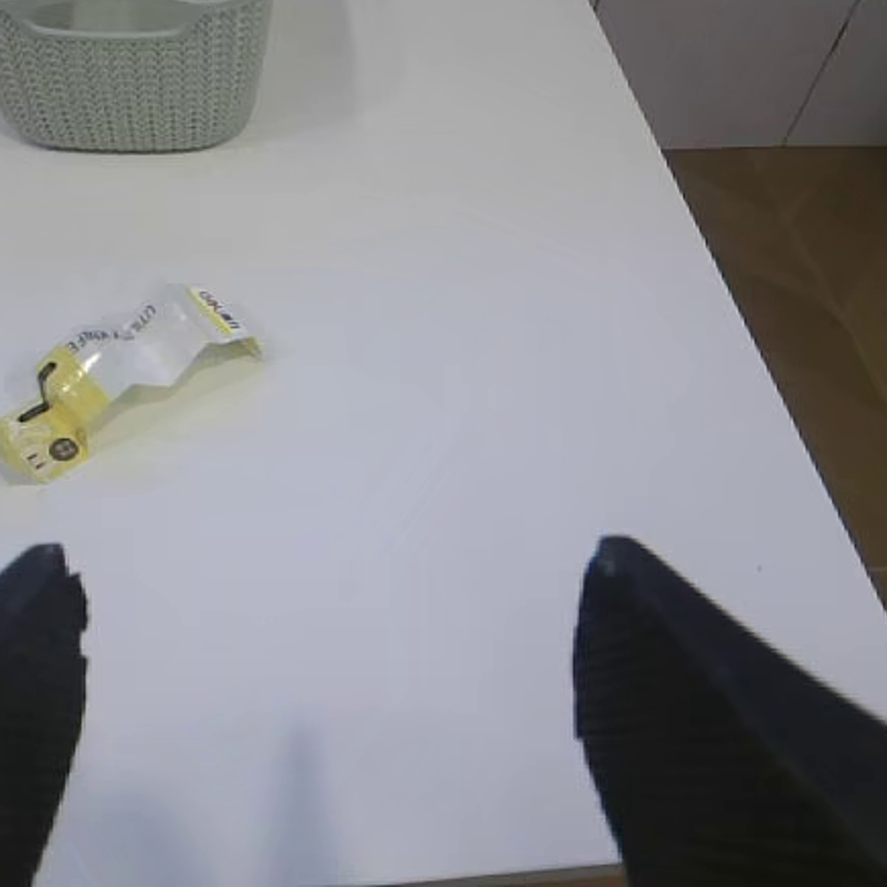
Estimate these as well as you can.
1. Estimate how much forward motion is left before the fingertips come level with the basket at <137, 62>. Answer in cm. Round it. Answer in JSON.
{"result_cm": 38}
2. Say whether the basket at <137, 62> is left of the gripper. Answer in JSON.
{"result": true}
